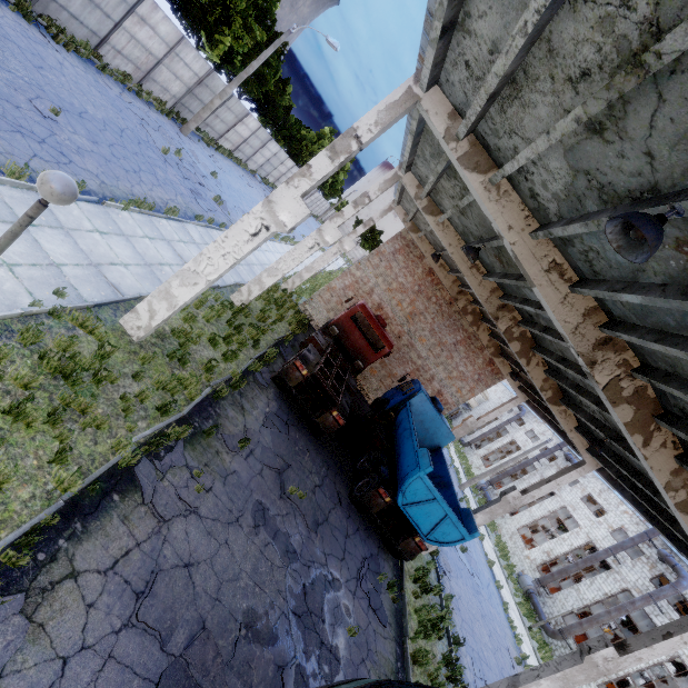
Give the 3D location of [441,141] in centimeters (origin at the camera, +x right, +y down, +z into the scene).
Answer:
(182, -377, 663)

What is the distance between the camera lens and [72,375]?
20.3 ft

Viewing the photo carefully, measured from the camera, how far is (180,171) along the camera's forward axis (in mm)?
17315

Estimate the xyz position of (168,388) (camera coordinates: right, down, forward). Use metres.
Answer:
(-3.98, 1.00, 8.02)

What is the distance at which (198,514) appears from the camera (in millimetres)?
6774

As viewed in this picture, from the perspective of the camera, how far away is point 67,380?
19.6 feet

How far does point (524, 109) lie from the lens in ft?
15.7

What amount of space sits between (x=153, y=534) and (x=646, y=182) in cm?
826

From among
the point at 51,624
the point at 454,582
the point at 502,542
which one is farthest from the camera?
the point at 502,542

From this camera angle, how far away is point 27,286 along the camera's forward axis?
6439 mm

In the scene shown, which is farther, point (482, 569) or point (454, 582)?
point (482, 569)

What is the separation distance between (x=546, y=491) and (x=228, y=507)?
12594 millimetres

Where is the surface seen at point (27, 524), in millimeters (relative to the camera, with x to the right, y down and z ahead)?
(-3913, 2222, 4369)

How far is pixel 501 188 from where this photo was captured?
656cm

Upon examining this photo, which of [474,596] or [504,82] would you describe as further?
[474,596]

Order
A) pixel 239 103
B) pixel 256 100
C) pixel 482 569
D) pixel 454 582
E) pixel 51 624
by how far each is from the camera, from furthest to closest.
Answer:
pixel 256 100, pixel 239 103, pixel 482 569, pixel 454 582, pixel 51 624

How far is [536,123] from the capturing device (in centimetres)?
477

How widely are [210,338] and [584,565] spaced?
33.2 meters

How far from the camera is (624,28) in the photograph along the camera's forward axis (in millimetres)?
2958

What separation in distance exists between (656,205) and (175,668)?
8211 millimetres

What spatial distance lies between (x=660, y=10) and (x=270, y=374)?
471 inches

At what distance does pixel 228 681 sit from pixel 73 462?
13.5ft

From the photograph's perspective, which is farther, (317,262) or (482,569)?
(482,569)
